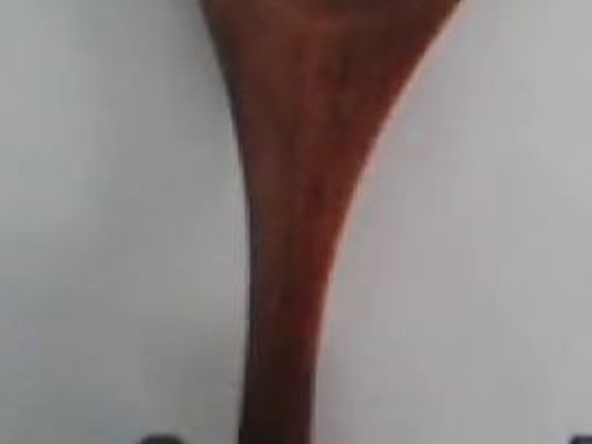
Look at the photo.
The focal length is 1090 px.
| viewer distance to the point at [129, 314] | 13.8 cm |
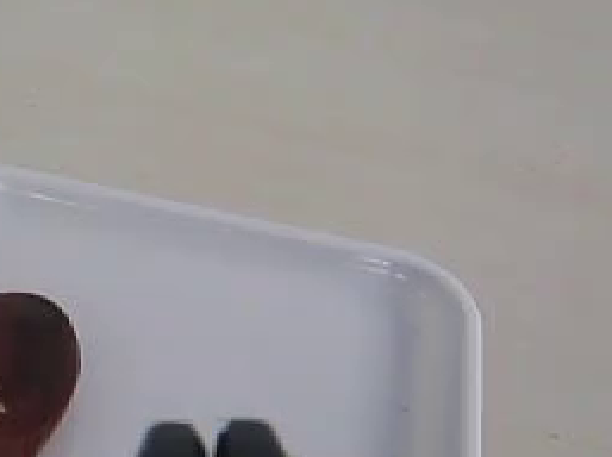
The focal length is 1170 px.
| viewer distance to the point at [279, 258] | 41.5 cm |
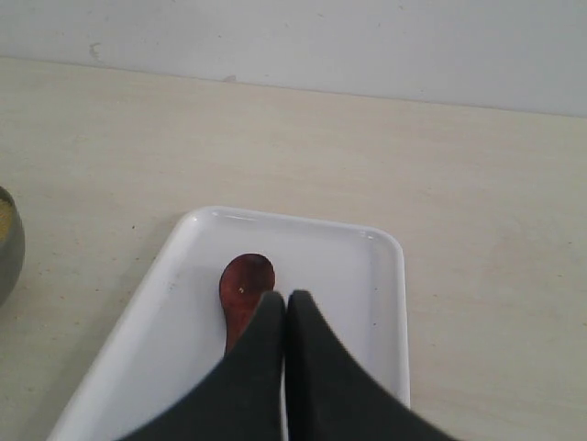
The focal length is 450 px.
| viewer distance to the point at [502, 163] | 52.5 cm |
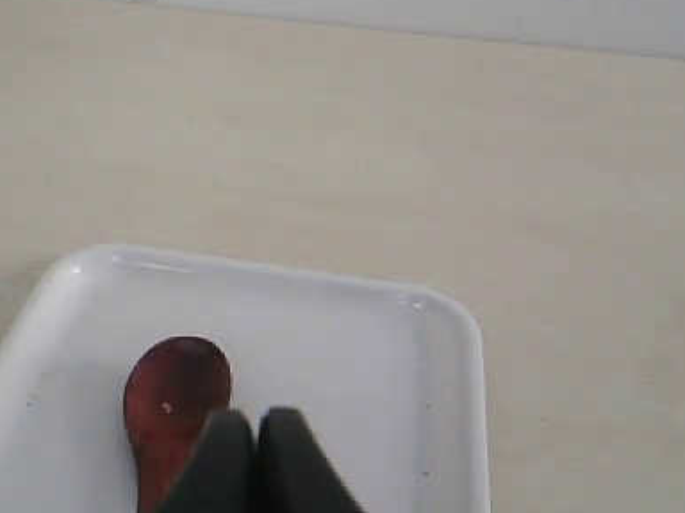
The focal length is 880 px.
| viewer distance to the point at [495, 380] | 38.5 cm |
